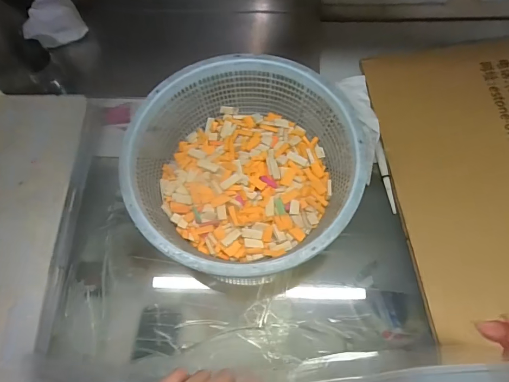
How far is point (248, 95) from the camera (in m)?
0.394
